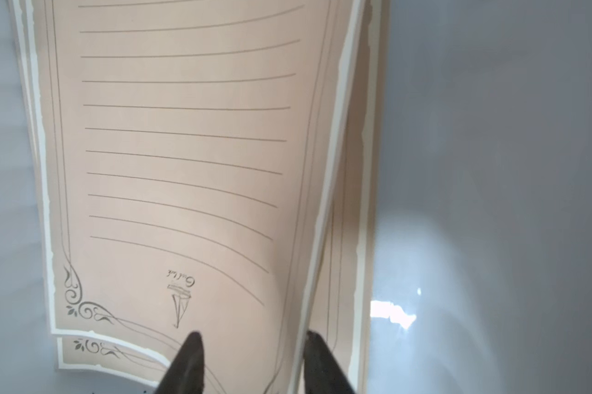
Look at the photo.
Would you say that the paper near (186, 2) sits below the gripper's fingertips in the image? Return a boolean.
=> false
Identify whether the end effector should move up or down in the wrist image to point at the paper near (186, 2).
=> up
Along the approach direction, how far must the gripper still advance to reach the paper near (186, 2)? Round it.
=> 10cm
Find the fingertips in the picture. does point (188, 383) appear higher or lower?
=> lower
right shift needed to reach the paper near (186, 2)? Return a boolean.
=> false
